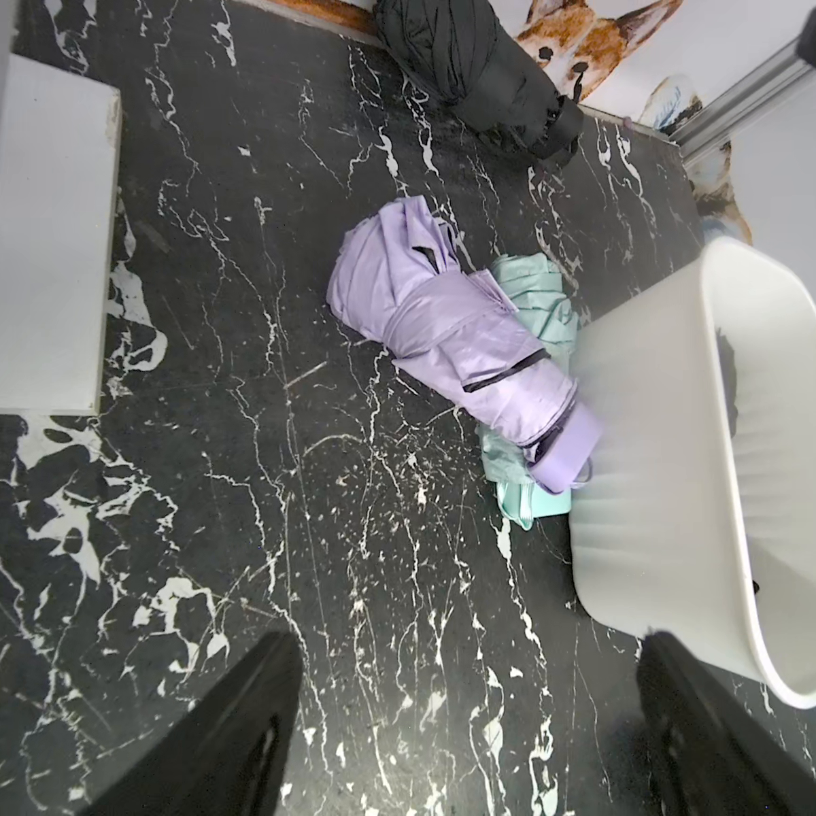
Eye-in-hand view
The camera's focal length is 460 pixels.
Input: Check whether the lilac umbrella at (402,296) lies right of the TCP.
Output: no
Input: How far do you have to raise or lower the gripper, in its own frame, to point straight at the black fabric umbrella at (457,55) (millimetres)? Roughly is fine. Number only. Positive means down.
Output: -140
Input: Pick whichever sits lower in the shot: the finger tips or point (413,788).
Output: point (413,788)
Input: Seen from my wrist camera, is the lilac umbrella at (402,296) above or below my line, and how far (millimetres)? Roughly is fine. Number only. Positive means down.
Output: -25
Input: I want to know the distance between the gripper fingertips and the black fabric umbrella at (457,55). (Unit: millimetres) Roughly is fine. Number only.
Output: 328
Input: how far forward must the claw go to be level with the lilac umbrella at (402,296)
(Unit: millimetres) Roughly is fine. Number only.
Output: 174
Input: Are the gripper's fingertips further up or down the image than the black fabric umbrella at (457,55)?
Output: down
